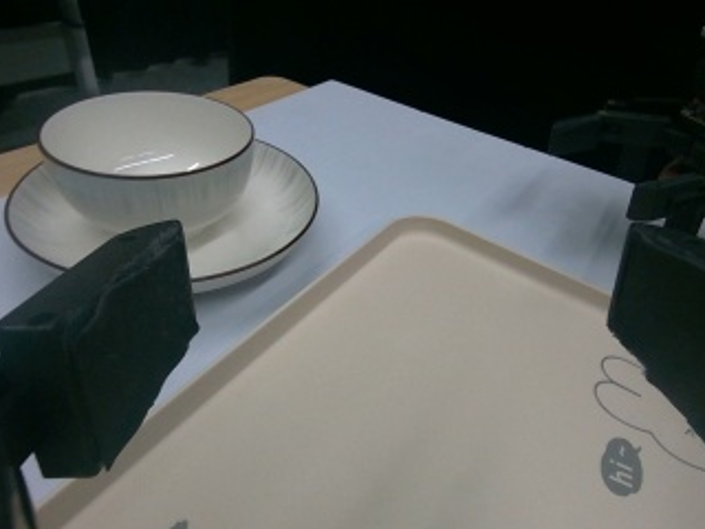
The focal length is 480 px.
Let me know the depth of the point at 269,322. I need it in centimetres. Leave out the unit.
25.2
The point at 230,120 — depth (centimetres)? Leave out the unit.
31.3
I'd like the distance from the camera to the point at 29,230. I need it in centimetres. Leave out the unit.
27.6
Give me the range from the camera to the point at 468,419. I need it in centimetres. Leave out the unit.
23.2
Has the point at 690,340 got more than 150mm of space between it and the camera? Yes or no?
No
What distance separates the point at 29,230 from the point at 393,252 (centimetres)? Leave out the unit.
21.8
